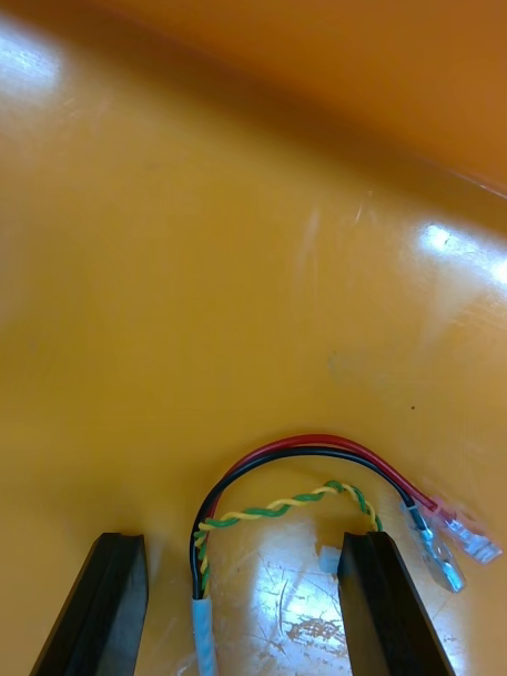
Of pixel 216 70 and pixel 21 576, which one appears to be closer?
pixel 216 70

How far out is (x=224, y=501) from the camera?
10.1 centimetres

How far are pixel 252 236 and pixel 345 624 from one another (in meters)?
0.087

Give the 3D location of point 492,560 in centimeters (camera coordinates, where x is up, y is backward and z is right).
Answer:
(-5.4, -10.7, 5.8)

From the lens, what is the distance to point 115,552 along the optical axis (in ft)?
0.300

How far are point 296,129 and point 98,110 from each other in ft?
0.126

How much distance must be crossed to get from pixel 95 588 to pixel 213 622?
0.040 metres

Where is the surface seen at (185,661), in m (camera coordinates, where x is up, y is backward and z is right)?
(-0.082, -0.111, -0.017)

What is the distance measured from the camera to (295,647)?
0.365 feet

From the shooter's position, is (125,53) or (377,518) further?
(377,518)

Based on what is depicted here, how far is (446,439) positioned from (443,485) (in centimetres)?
1.2

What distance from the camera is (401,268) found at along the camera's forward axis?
0.091 meters

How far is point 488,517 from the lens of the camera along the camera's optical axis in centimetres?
10.5

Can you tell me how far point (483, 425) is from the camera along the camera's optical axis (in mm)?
100

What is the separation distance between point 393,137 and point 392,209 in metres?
0.014

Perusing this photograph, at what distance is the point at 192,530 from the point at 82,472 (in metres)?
0.028

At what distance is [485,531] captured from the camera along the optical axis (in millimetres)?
106

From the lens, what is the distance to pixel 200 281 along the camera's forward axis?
0.090 m

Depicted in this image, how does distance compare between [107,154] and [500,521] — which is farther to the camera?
[500,521]

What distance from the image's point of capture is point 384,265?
91 mm

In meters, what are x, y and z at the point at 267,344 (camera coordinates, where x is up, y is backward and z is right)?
(-0.001, -0.093, 0.003)
